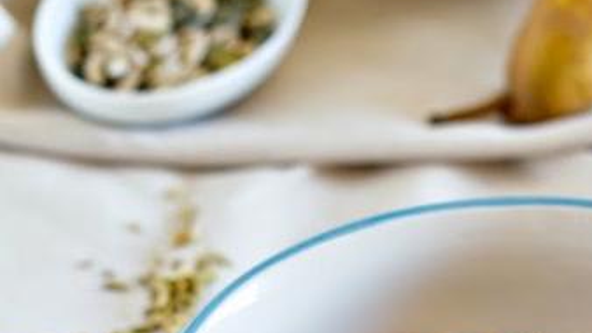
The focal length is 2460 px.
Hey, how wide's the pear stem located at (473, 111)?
approx. 4mm
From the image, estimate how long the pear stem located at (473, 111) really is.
approx. 24mm
